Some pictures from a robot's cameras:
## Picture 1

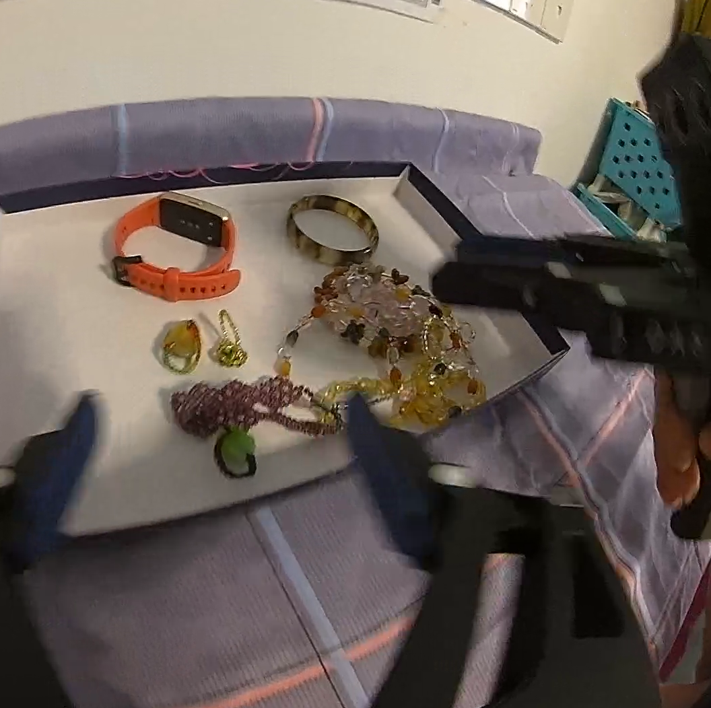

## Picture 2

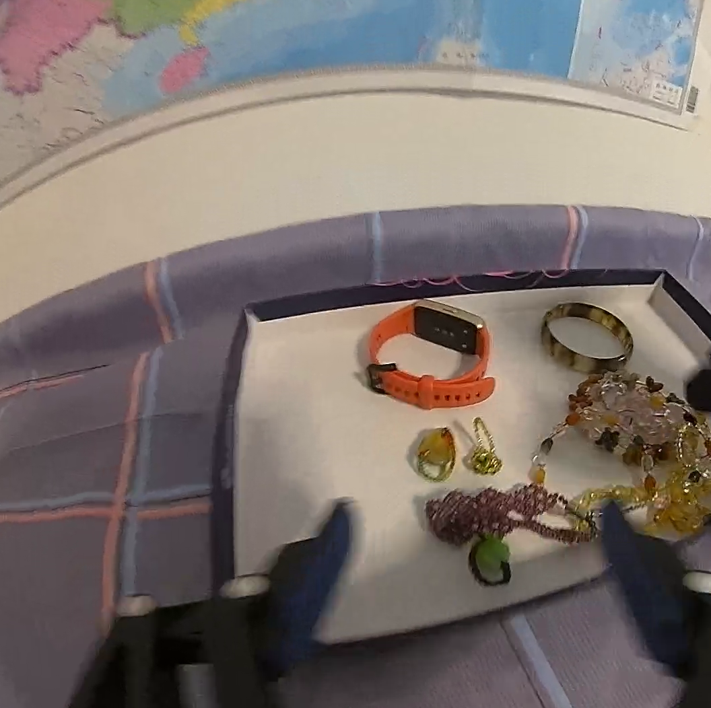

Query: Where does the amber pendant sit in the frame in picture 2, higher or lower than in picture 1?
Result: lower
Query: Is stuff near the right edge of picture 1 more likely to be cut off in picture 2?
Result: yes
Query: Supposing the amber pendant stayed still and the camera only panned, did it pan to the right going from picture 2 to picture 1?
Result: yes
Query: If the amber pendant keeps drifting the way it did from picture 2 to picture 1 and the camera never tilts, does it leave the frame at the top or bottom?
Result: top
